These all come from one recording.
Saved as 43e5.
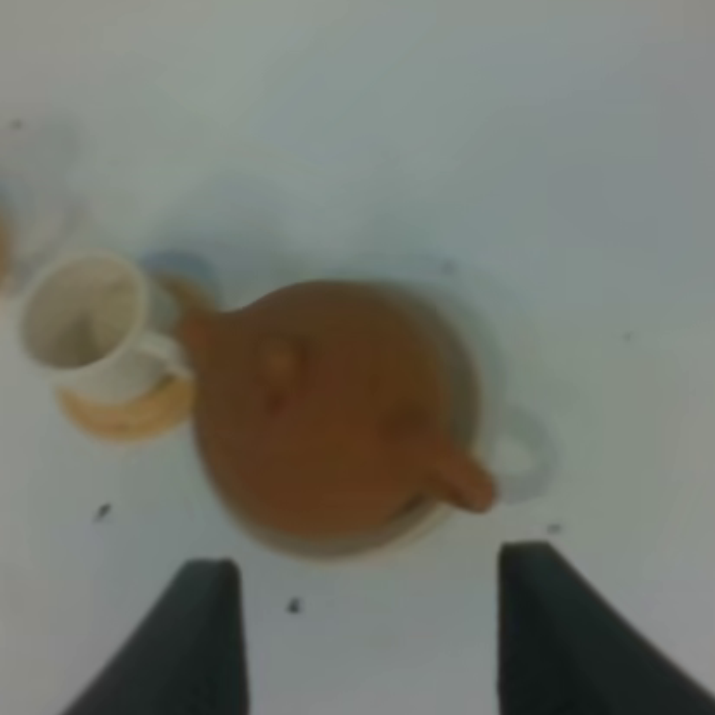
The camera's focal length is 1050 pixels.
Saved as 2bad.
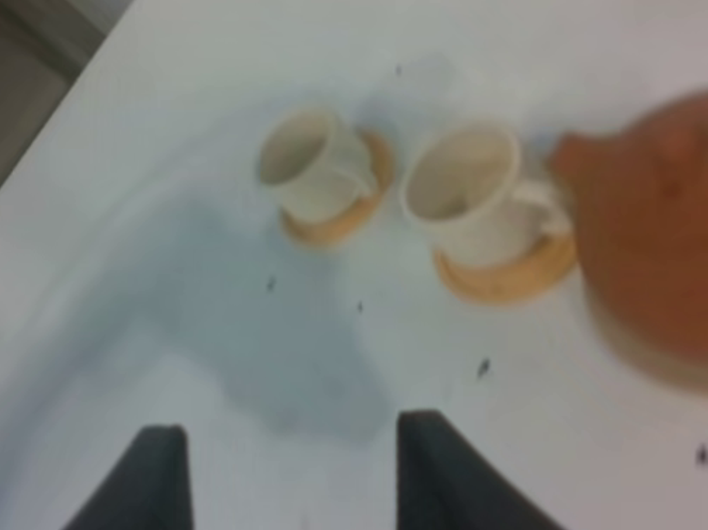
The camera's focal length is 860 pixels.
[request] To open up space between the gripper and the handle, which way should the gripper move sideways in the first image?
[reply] Right
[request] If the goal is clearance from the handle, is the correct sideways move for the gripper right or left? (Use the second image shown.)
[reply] Left
